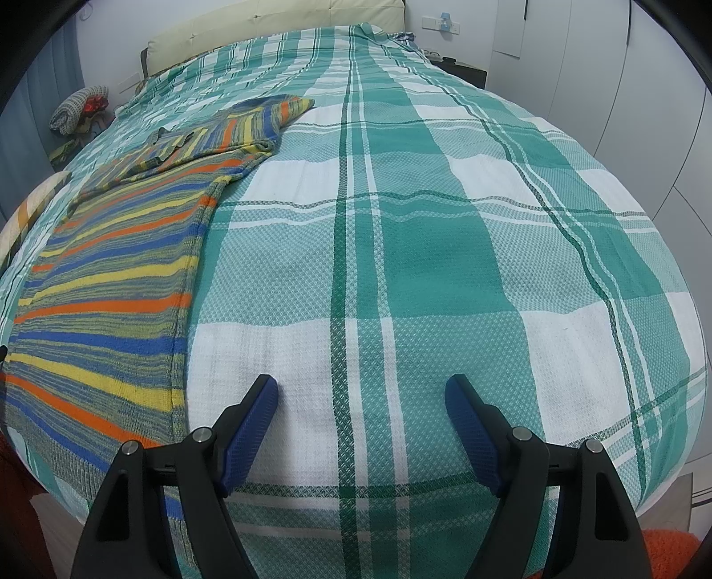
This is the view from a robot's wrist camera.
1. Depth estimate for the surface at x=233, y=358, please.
~4.5 inches
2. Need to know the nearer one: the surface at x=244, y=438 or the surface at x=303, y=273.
the surface at x=244, y=438
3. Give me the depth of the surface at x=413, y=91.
~13.5 inches
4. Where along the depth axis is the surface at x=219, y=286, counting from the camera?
~5.3 inches
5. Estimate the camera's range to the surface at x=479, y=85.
~41.1 inches
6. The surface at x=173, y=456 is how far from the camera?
~2.2 inches
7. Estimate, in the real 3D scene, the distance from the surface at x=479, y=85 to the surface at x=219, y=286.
~66.4 inches
